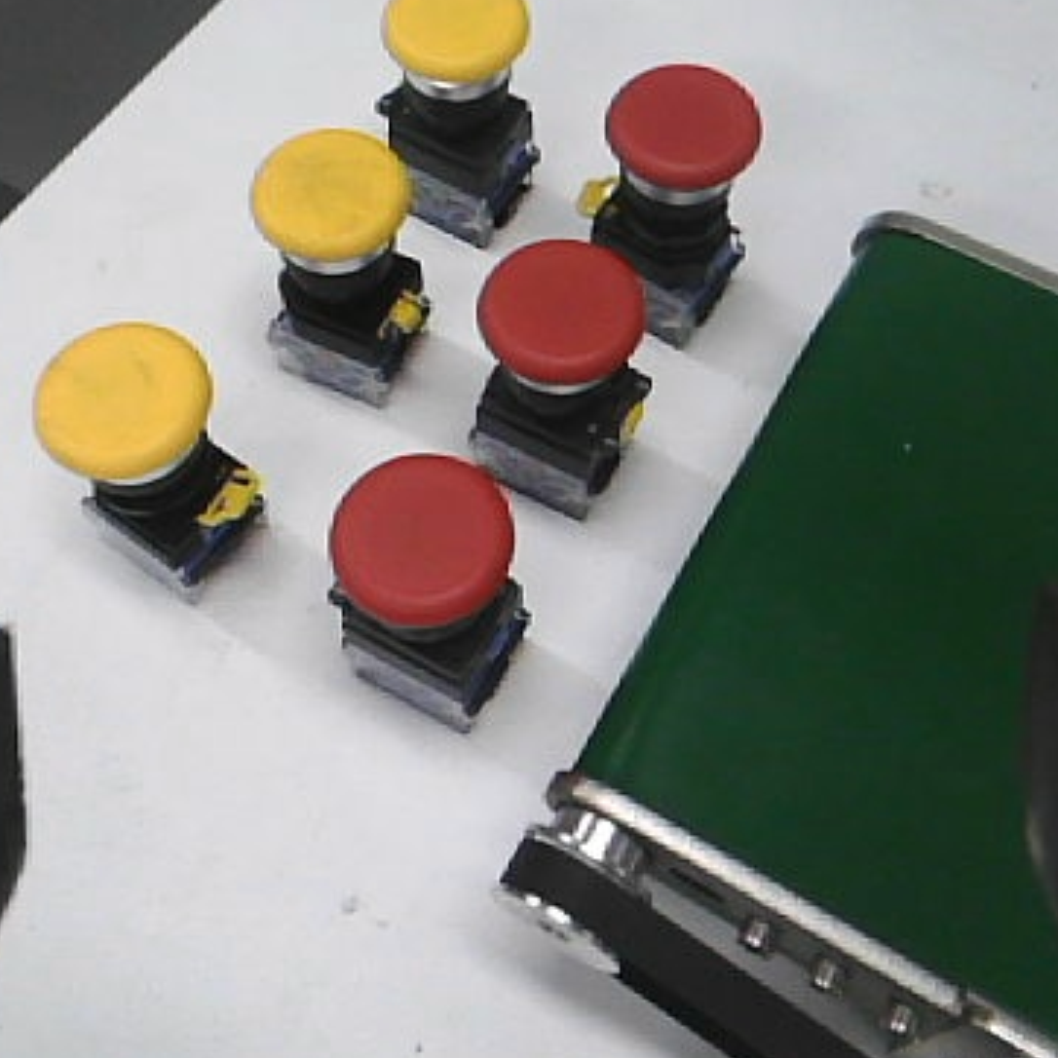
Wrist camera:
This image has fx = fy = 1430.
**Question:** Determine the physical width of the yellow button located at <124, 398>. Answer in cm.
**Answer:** about 3.7 cm

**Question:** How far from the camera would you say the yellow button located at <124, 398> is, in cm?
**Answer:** about 30.8 cm

